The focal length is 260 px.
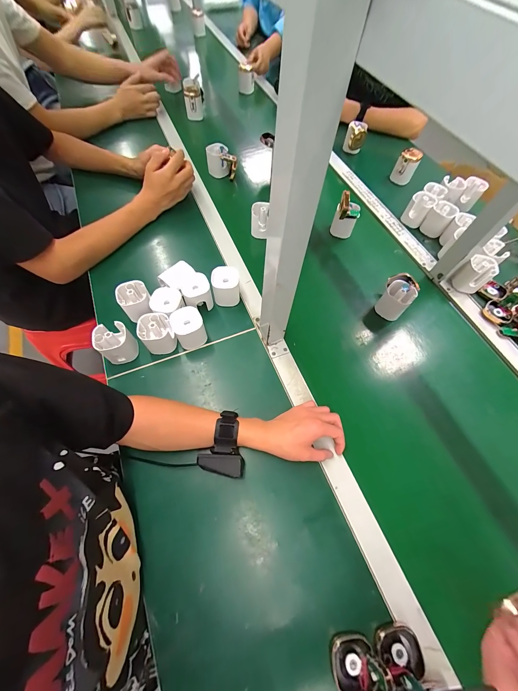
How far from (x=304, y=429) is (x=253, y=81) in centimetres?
129.4

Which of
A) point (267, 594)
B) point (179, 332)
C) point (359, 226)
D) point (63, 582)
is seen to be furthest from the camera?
point (359, 226)

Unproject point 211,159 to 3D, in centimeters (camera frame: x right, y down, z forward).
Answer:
(-13.7, -53.3, 75.0)

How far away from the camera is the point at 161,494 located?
412 millimetres

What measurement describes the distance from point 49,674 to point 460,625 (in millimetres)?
576

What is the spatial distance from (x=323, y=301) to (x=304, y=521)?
1.368 feet

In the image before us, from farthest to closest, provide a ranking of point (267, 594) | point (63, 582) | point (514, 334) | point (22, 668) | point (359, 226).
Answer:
point (359, 226), point (514, 334), point (267, 594), point (63, 582), point (22, 668)

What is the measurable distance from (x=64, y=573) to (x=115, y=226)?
2.093 feet

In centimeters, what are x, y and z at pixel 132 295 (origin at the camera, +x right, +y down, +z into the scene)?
(-24.5, -9.6, 50.6)

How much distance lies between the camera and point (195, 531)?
0.394m

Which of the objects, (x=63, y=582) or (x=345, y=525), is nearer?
(x=63, y=582)

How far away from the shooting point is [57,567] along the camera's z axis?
205 mm

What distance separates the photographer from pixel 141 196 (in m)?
0.634

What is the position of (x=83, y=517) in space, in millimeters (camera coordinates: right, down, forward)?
(-176, 173, 263)

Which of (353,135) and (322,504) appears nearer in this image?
(322,504)

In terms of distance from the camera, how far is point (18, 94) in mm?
784

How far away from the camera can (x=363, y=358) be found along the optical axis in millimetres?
579

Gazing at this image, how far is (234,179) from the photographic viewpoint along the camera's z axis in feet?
2.602

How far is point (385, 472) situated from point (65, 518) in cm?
57.2

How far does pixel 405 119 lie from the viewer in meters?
0.818

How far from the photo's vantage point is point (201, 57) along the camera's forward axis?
1.250 m

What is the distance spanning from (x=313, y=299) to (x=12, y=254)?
1.964 ft

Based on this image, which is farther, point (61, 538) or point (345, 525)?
point (345, 525)
